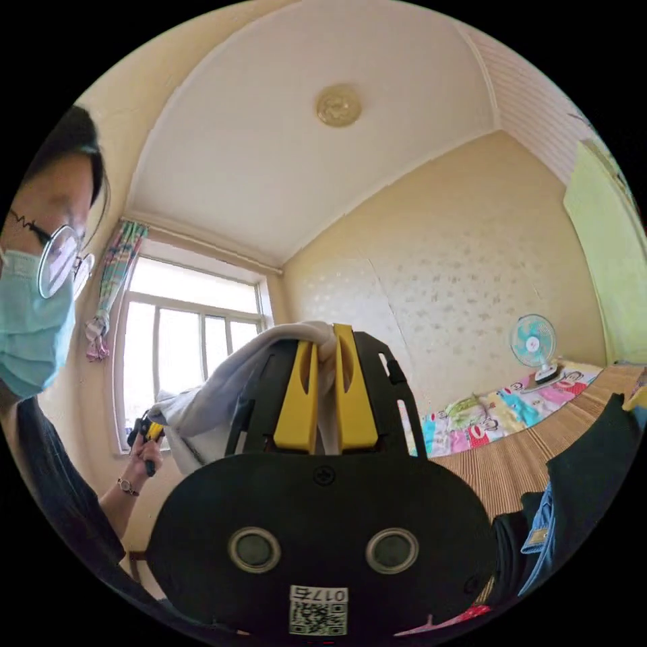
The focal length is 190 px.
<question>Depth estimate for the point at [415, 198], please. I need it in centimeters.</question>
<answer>Somewhere near 185.4 centimeters.</answer>
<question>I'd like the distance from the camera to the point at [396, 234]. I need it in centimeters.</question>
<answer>The camera is 202.7 centimeters from the point at [396, 234].</answer>
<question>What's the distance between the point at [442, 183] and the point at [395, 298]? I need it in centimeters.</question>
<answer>I get 162.1 centimeters.</answer>
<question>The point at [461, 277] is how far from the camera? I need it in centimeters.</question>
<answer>Approximately 160.1 centimeters.</answer>
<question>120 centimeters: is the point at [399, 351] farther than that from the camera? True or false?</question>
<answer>true</answer>
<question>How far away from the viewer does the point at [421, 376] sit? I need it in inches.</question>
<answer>71.1 inches from the camera.</answer>
